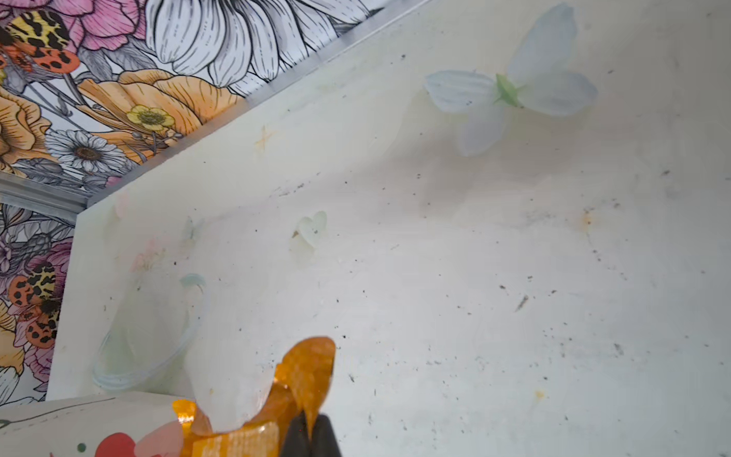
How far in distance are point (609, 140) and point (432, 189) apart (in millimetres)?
108

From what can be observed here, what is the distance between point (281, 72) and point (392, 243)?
0.915 feet

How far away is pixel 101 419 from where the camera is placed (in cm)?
26.9

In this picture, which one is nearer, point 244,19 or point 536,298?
point 536,298

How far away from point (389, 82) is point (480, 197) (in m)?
0.14

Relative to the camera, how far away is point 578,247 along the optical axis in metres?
0.24

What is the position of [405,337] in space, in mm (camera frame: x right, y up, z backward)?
(27, -77, -268)

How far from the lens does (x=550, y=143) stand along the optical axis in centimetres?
25.8

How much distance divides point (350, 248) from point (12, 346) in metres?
0.68

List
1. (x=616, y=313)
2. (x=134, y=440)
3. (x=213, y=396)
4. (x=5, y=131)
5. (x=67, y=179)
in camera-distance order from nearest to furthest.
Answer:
(x=616, y=313) → (x=134, y=440) → (x=213, y=396) → (x=5, y=131) → (x=67, y=179)

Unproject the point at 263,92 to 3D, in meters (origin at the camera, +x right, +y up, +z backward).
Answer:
(-0.136, 0.165, -0.444)

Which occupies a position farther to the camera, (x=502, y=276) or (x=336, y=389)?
(x=336, y=389)

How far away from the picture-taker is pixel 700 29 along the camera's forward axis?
0.24 meters

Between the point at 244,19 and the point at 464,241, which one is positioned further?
the point at 244,19

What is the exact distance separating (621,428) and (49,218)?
0.89m

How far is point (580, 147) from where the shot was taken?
9.81 inches

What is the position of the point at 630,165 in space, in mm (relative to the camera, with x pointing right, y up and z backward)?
(152, 34, -235)

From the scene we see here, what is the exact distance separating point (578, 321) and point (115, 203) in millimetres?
655

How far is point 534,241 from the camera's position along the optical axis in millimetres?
247

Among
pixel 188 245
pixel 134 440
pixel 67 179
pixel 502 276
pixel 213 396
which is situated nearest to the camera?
pixel 502 276

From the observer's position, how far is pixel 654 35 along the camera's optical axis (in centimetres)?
24.8

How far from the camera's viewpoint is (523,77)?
0.28 meters

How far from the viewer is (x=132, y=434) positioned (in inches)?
10.79
